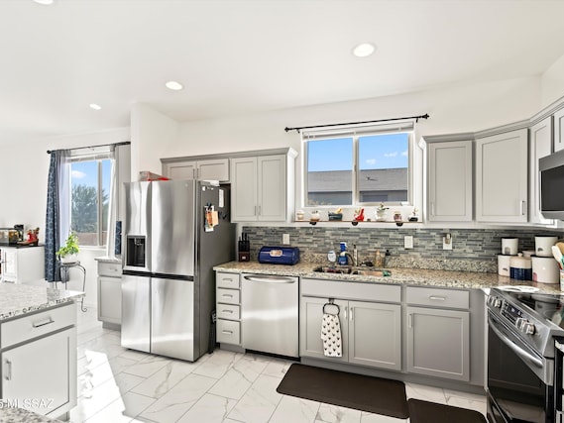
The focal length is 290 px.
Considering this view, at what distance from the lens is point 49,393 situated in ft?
5.82

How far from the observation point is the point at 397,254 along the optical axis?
9.83 feet

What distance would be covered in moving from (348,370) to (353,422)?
0.66 m

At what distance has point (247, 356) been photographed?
117 inches

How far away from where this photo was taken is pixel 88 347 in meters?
3.19

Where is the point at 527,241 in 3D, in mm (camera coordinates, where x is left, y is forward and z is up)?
(-2235, 2589, -270)

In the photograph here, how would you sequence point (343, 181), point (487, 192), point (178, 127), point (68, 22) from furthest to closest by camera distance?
point (178, 127), point (343, 181), point (487, 192), point (68, 22)

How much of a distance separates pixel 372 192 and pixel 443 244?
89 cm

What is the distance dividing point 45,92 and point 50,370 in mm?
2802

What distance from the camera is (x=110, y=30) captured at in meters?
2.01

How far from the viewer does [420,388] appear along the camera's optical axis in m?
2.40

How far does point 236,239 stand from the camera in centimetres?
358

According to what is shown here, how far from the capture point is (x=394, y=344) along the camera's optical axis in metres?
2.46

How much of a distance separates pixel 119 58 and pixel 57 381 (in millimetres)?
2405

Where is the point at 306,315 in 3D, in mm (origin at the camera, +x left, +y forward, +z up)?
(-237, 2727, -988)

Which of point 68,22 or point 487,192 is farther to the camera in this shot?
point 487,192

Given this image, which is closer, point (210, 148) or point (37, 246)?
point (210, 148)

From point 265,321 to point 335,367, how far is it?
0.78 metres

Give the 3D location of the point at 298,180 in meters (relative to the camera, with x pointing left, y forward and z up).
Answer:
(-0.20, 3.44, 0.37)

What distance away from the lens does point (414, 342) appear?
7.90 feet

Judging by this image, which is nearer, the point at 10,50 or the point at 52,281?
the point at 10,50

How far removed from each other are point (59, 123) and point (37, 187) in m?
1.62

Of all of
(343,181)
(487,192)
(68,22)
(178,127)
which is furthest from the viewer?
(178,127)
